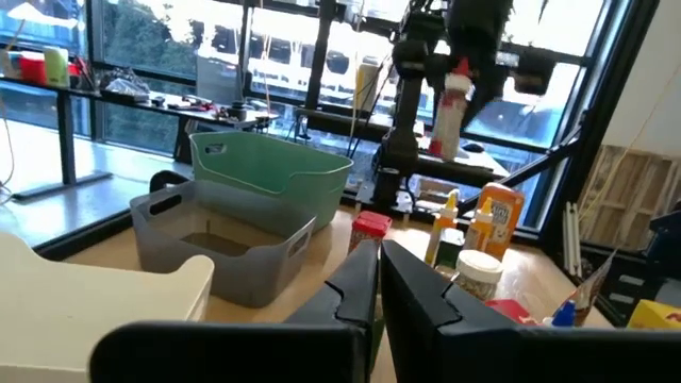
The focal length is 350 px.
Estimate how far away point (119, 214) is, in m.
0.490
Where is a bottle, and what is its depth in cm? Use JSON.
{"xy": [479, 233], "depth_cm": 57.4}
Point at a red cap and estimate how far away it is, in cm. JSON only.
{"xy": [372, 222], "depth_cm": 47.4}
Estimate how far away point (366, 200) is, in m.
0.765
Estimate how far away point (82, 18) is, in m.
3.455
